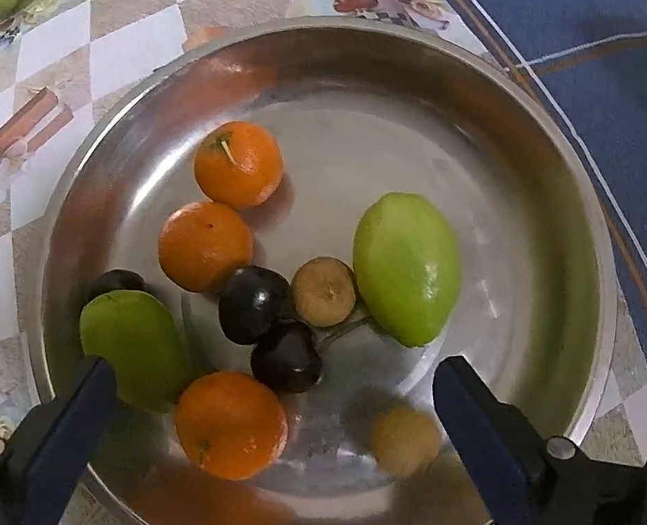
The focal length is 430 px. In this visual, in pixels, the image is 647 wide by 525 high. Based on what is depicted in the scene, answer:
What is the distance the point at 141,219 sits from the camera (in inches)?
7.24

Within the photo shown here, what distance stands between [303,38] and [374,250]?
107mm

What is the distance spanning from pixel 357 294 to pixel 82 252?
12.1 centimetres

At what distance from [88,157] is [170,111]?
45mm

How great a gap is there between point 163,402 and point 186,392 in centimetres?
1.3

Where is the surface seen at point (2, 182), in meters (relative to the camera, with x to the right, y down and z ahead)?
(-0.197, -0.049, 0.203)

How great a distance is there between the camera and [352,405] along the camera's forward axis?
0.524 ft

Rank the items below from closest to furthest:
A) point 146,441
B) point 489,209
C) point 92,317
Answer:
1. point 92,317
2. point 146,441
3. point 489,209

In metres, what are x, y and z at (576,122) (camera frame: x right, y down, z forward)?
(0.134, -0.070, 0.184)

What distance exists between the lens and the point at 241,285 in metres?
0.139

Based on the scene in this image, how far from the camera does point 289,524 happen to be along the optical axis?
14.0 cm

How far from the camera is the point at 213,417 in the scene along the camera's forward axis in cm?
12.9

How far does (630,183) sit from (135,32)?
0.304 meters

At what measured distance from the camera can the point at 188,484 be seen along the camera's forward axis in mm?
147

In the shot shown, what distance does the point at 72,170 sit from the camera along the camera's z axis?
16.2 centimetres

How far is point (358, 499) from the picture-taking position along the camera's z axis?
0.148m

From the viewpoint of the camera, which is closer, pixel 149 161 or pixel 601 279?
pixel 601 279

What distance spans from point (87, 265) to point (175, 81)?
0.094 metres

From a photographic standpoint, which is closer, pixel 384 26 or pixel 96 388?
pixel 96 388

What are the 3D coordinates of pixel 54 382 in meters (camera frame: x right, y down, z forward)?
(-0.105, 0.050, 0.140)

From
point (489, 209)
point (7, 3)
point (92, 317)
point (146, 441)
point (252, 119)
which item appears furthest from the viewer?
point (7, 3)

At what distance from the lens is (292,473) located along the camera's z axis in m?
0.154
